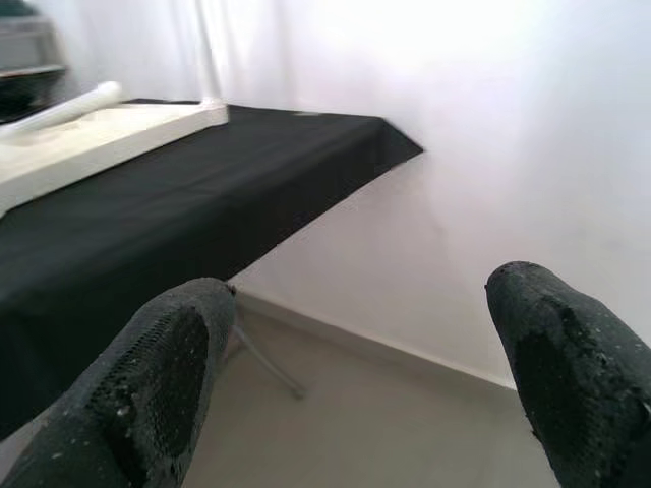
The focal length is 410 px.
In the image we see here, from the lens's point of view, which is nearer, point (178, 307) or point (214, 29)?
point (178, 307)

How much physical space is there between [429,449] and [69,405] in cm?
92.3

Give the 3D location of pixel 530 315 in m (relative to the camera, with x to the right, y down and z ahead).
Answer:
(0.039, 0.015, 0.079)

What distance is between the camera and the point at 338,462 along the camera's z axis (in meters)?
0.839

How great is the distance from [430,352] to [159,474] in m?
0.960

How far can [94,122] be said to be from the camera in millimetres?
813

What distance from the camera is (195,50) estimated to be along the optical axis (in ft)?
2.794

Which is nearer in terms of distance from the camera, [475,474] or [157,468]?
[157,468]

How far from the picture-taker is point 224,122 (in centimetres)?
83.9

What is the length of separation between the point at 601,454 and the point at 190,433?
6.6 cm

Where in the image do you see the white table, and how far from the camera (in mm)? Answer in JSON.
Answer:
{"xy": [93, 126], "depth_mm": 798}

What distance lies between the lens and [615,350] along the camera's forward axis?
6.4 centimetres

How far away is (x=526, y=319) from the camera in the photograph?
0.264ft

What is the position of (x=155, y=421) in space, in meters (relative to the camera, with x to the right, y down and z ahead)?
(-0.027, 0.028, 0.064)

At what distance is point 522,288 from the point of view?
0.086 meters

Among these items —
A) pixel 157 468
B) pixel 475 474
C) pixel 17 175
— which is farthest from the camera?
pixel 475 474

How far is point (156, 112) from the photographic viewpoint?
83.4 centimetres

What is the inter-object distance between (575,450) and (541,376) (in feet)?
0.041

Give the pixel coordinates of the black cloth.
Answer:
[203,192]
